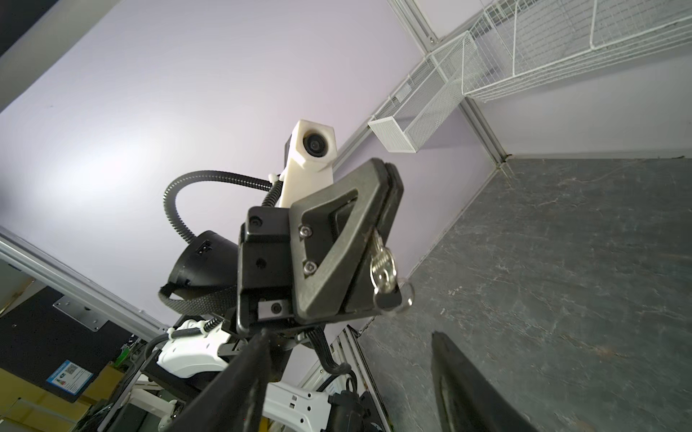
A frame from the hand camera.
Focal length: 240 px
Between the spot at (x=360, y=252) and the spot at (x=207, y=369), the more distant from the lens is the spot at (x=207, y=369).
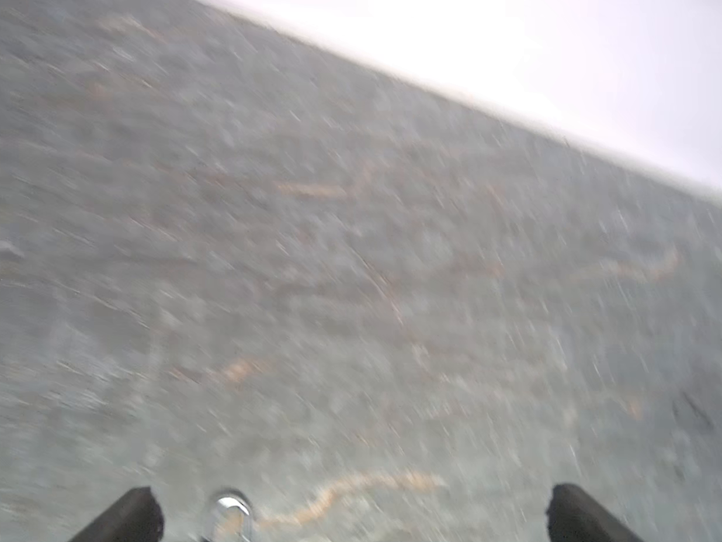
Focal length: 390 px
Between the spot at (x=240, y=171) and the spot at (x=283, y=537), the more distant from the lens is the spot at (x=240, y=171).
